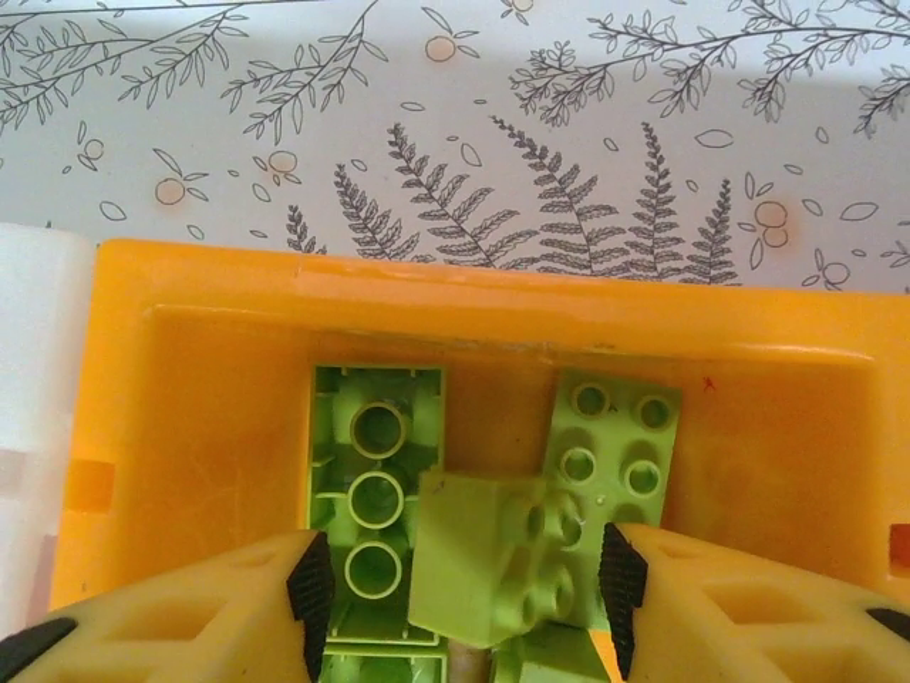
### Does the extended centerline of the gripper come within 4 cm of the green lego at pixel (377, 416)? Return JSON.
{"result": true}

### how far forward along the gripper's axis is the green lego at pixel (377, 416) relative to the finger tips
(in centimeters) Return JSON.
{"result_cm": 4.1}

